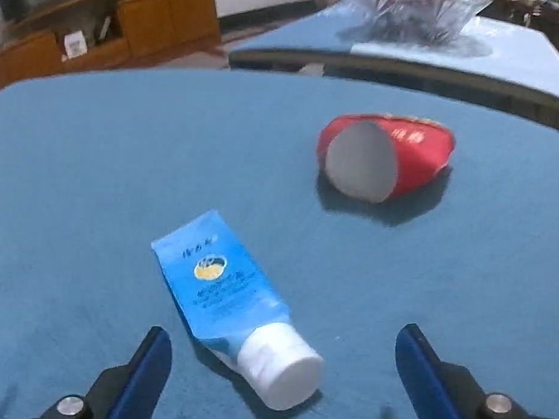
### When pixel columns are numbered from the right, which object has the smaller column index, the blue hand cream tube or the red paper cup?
the red paper cup

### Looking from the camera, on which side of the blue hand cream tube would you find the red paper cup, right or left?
right

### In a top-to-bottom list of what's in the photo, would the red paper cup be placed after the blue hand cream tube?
no

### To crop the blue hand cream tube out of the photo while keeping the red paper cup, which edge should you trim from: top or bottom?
bottom

